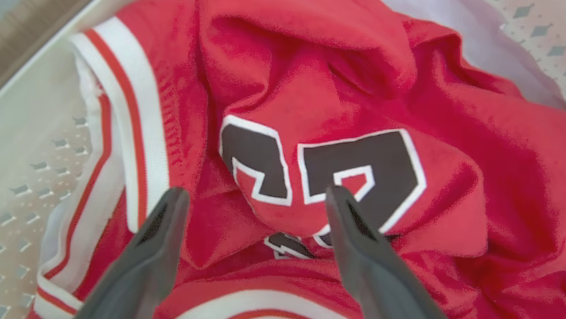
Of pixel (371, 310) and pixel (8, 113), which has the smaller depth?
pixel (371, 310)
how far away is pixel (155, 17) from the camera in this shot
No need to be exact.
I'd estimate 12 cm.
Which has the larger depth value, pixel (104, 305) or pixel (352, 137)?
Pixel (352, 137), it's more distant.
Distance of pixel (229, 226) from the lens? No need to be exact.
Estimated at 15 cm.
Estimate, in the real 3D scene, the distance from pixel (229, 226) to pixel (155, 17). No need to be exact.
Close to 9 cm.
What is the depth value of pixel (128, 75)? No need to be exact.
About 12 cm from the camera.
